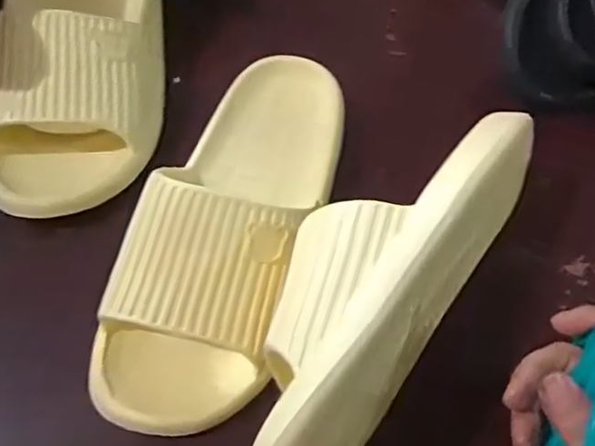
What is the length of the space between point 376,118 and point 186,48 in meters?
0.181

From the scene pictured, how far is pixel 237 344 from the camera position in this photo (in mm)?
315

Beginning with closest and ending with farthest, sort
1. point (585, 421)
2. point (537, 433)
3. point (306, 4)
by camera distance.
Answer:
1. point (585, 421)
2. point (537, 433)
3. point (306, 4)

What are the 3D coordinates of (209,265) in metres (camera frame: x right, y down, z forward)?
(-0.045, 0.022, 0.310)

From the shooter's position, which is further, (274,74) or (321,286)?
(274,74)

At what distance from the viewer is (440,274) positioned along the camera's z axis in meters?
0.308

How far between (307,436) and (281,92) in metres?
0.233

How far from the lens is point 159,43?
0.426 meters

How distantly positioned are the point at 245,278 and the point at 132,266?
58 millimetres

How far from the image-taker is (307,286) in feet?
0.857

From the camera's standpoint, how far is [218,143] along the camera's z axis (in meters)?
0.381

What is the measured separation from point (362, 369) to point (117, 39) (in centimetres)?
25.7

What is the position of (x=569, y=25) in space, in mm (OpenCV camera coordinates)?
(188, -136, 395)

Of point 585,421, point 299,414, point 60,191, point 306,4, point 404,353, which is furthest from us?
point 306,4

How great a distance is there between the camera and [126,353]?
1.081 ft

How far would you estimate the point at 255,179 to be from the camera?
374 mm

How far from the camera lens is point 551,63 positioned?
0.401 meters

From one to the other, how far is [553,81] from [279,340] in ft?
0.938

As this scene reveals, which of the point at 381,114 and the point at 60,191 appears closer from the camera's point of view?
the point at 60,191

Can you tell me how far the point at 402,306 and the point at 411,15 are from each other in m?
0.335

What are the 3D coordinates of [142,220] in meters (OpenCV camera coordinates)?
(-0.079, -0.001, 0.313)

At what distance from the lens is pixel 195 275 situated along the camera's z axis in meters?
0.310

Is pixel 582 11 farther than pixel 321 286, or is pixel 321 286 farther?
pixel 582 11
